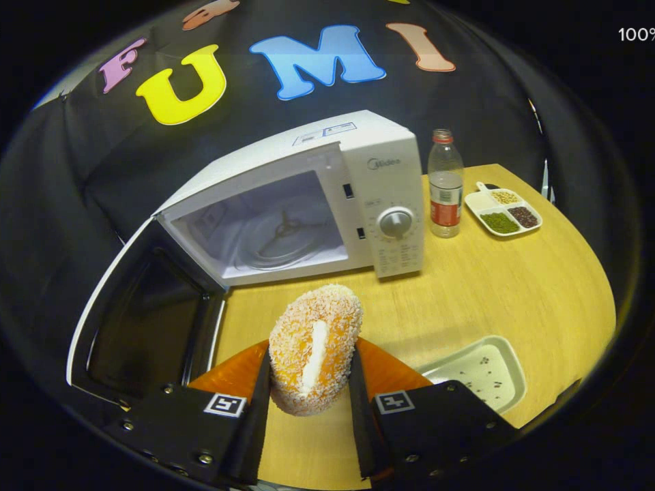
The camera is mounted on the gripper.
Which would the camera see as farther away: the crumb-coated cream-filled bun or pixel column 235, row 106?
pixel column 235, row 106
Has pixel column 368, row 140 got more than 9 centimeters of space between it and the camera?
yes
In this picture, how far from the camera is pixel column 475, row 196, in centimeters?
41.2
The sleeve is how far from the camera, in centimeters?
not in view
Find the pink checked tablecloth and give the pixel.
no pink checked tablecloth in this image
